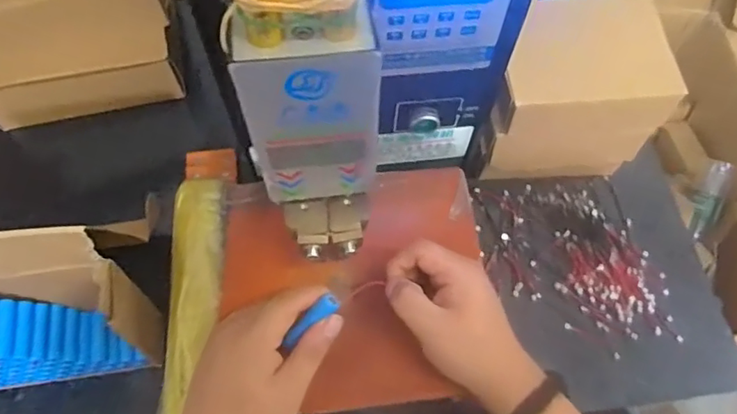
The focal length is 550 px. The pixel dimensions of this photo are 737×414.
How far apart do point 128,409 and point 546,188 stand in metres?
0.49

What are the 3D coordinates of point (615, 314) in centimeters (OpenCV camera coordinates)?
(25.3, 11.0, 55.5)

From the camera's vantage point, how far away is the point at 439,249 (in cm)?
38.3

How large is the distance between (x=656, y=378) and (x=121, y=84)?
0.65m

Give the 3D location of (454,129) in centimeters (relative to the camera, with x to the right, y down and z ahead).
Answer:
(8.4, -7.6, 53.8)

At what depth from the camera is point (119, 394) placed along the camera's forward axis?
1.711ft

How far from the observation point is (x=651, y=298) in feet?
1.84

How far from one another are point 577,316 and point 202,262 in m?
0.37

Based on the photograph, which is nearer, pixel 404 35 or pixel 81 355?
pixel 404 35

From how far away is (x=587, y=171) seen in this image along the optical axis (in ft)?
1.97

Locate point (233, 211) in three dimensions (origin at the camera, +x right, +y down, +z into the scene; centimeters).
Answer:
(-11.6, 0.4, 47.8)

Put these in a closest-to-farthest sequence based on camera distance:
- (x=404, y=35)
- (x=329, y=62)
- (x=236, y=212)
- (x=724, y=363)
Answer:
(x=329, y=62) < (x=404, y=35) < (x=236, y=212) < (x=724, y=363)

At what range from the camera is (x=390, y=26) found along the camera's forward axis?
40.0cm

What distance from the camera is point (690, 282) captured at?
0.57 metres

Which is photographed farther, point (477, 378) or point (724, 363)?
point (724, 363)

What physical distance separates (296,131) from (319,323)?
147 millimetres

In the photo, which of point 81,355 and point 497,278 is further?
point 497,278

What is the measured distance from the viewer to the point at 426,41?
1.369ft

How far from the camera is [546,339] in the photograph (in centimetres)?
55.1

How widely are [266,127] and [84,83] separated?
0.43 m

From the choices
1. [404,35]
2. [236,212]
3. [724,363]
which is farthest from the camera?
[724,363]

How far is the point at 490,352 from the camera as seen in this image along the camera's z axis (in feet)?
1.22

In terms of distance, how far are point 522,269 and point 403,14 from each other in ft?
1.00
